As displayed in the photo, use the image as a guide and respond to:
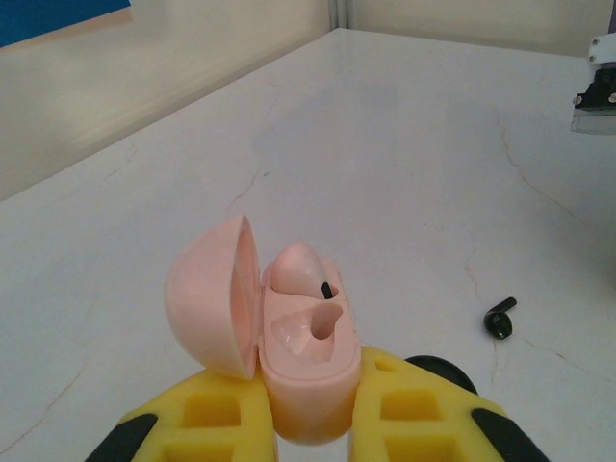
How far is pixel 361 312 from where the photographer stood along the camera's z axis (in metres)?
0.25

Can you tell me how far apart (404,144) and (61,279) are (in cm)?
34.2

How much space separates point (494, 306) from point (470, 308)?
0.049 feet

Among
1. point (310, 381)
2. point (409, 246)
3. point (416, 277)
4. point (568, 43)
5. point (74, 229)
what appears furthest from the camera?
point (568, 43)

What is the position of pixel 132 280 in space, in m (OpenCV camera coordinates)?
(-0.142, 0.041, 0.302)

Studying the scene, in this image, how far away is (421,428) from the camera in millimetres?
59

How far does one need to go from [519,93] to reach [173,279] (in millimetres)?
487

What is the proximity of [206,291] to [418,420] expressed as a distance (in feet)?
0.15

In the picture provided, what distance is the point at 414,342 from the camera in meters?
0.23

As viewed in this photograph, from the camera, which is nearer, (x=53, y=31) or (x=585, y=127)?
(x=585, y=127)

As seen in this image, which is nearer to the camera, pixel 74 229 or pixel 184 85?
pixel 74 229

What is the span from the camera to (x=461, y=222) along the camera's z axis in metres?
0.30

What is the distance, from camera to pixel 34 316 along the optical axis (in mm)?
288

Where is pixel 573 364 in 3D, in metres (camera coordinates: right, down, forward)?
(0.148, 0.076, 0.210)

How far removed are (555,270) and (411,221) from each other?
10.6 cm

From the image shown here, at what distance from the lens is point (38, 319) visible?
0.28 meters

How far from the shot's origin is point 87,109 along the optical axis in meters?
0.47

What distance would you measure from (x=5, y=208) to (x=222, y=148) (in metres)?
0.24

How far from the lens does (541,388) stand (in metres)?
0.20

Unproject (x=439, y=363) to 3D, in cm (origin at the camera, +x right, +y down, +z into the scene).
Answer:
(7.0, 7.2, 20.3)

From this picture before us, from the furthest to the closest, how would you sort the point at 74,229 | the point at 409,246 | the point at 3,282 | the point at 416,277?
the point at 74,229, the point at 3,282, the point at 409,246, the point at 416,277

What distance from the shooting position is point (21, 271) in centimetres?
32.6

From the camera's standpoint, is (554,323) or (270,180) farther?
(270,180)
